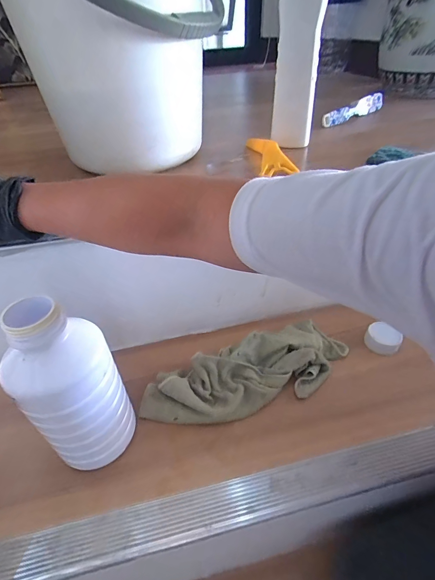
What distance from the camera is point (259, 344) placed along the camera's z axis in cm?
45.2

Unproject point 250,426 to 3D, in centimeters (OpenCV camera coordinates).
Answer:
(4.2, 17.3, 39.6)

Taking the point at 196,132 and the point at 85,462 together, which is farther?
the point at 196,132

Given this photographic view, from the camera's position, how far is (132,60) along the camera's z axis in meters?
0.38

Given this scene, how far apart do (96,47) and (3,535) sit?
540 millimetres

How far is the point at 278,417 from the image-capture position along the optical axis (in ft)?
1.32

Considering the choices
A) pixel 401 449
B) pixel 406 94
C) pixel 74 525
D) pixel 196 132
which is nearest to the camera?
pixel 74 525

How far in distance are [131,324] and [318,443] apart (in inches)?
12.13

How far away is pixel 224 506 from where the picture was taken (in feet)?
1.09

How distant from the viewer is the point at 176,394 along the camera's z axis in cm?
40.3

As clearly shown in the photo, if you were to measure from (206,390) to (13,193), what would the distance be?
314mm

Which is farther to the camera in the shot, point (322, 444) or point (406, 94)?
point (406, 94)

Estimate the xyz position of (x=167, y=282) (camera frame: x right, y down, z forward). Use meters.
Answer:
(-0.073, -0.011, 0.450)

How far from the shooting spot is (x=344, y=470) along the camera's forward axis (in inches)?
13.91

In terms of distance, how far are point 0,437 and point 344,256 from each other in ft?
1.51

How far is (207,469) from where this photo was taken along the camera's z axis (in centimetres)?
36.1

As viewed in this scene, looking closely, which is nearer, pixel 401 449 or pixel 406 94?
pixel 401 449

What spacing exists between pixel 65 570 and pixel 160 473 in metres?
0.12

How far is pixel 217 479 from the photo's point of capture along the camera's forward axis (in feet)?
1.16

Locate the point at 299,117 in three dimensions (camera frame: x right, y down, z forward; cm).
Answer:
(15.9, -33.3, 60.3)

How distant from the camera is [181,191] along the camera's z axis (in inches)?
10.11

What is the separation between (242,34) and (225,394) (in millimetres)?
2445

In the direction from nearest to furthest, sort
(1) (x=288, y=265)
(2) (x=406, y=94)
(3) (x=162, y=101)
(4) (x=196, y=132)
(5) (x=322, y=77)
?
(1) (x=288, y=265), (3) (x=162, y=101), (4) (x=196, y=132), (2) (x=406, y=94), (5) (x=322, y=77)
